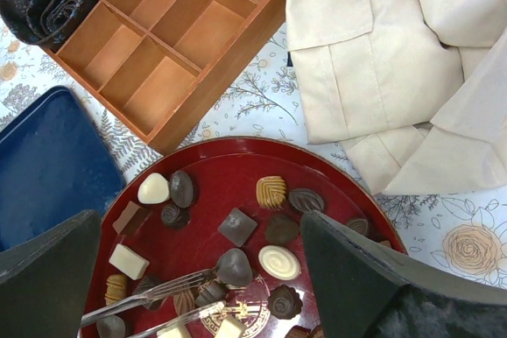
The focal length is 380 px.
<question>Splitting the image down the middle and listing items per half, on which half's list, left or right, does the blue lid appear?</question>
<answer>Left.</answer>
<question>Looking at a transparency of this image from its reverse side, is the blue lid to the left or right?</question>
<answer>Right.</answer>
